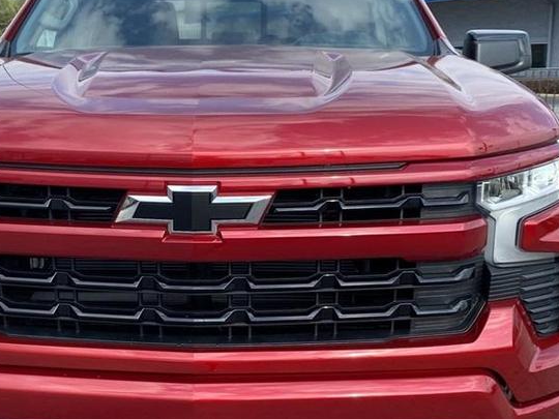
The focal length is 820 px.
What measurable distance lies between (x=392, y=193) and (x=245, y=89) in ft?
1.65

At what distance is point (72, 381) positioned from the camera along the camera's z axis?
6.45ft

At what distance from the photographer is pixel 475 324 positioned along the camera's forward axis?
2072mm

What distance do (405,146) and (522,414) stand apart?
0.76 m

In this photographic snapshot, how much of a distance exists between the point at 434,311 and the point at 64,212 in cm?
95

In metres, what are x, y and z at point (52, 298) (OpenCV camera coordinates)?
(-0.57, 0.23, 2.02)

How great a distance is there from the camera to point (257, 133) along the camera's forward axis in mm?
1959

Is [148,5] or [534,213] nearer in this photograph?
[534,213]

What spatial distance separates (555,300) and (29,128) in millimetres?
1424

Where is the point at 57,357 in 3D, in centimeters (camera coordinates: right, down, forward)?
(-55, 37, 197)

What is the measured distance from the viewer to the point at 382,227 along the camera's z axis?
1.98m

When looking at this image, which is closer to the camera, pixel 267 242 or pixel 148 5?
pixel 267 242

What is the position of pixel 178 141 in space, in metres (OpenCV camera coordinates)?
(-0.24, -0.16, 1.93)

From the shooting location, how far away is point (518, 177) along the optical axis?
2.12 metres

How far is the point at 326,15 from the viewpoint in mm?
3388

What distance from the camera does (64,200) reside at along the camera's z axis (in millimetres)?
1953

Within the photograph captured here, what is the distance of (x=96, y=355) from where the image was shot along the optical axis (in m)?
1.97

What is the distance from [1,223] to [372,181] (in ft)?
2.98

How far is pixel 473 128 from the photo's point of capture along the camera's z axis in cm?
207

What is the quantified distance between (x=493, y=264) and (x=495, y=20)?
40.7 m

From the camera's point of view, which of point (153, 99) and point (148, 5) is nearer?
point (153, 99)
